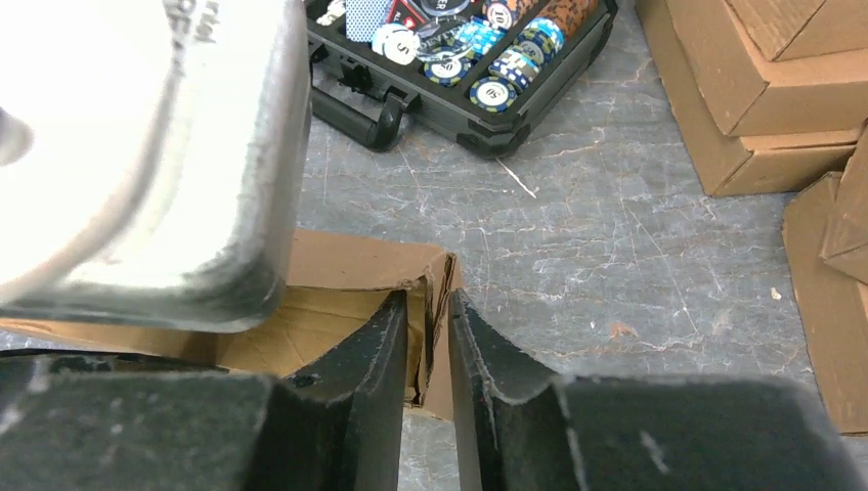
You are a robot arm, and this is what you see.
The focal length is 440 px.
Query: If the wrist turned the camera away from the cardboard near (748,164), would it be turning right or left?
A: left B: right
Result: A
Query: If the image were mistakenly rotated 180 degrees, which side of centre would the paper box near (830,294) land on, right or left?
A: left B: right
Result: A
